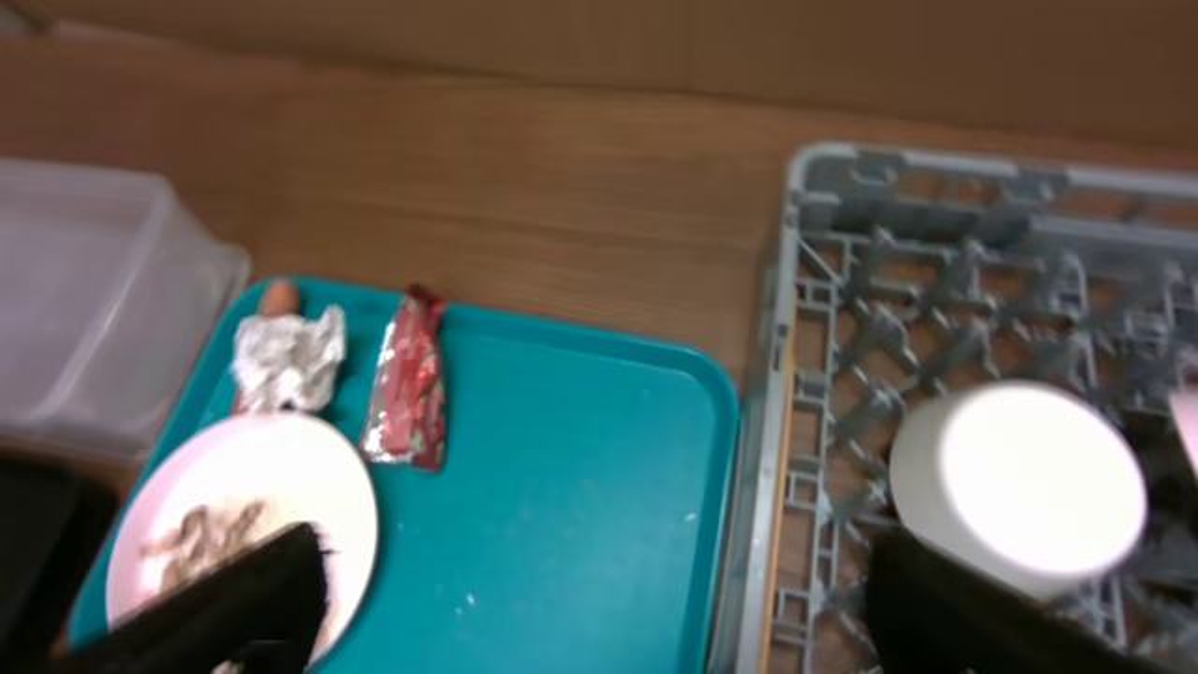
Is the red wrapper wider than a width of 10 centimeters? Answer yes or no.
=> no
How do I get the red wrapper at pixel (405,424) to the location of the plate at pixel (281,459)? Answer in camera directions: left/right, up/down, forward/back.
=> left: 9.5 centimeters; down: 2.9 centimeters; forward: 2.1 centimeters
